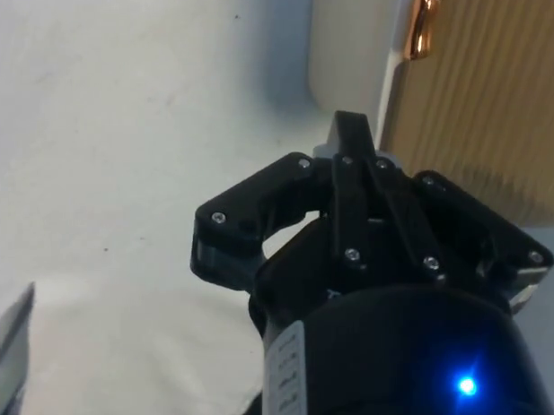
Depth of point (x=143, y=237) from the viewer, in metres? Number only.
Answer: 0.543
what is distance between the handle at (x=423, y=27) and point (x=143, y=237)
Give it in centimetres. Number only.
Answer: 33.3
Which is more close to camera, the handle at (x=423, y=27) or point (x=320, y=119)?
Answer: handle at (x=423, y=27)
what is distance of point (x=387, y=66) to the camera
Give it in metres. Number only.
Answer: 0.366
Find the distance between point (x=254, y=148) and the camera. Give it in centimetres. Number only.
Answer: 53.9
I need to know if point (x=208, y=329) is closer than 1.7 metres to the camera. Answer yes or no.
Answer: Yes
